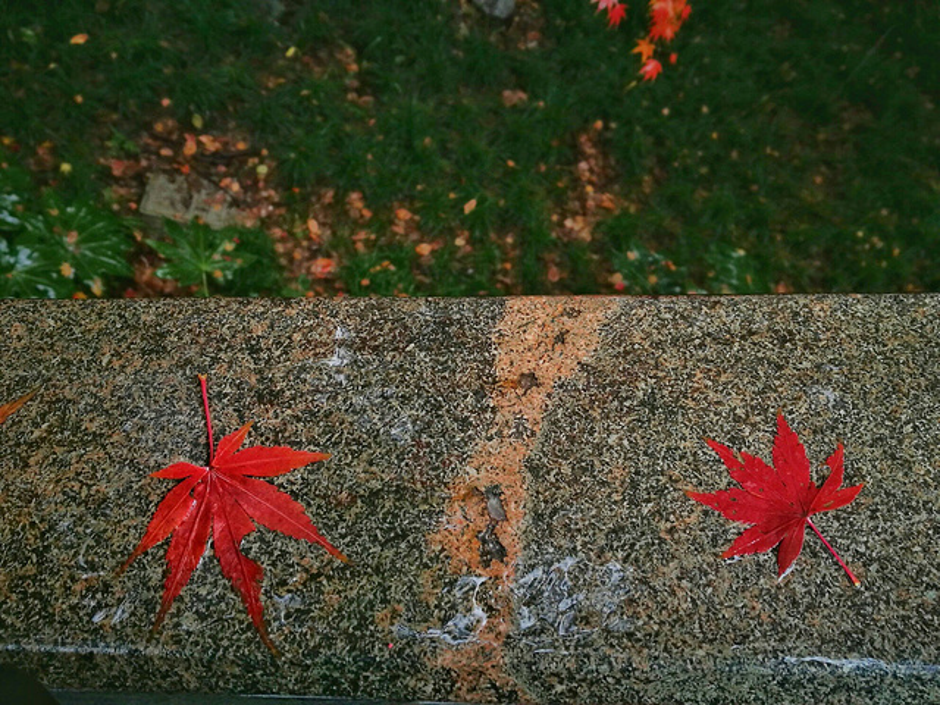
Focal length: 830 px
Query: farther from camera: the point at (877,582) or the green leafy plant at (218,259)?
Result: green leafy plant at (218,259)
Query: Depth estimate for the point at (55,579), please. Answer in centimeters. No need to be exact.
Result: 111
Query: Which is farther out, the point at (12,488) or the point at (921,100)?
Result: point at (921,100)
Query: Estimate, in the real 3D scene, the distance from the point at (877,582) to the green leafy plant at (218,259). Answer in centimeters. No need to be exact.
Result: 142
